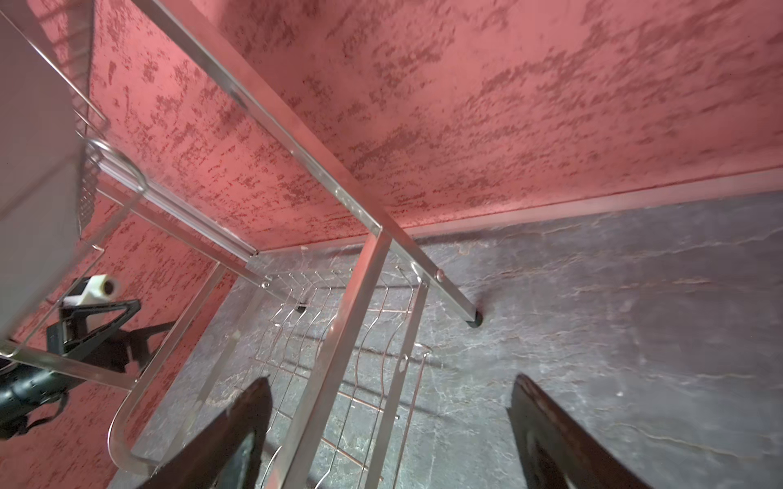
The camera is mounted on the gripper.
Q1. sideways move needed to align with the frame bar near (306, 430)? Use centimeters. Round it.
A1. left 4

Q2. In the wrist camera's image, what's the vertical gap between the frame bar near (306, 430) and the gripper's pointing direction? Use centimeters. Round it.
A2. down 4

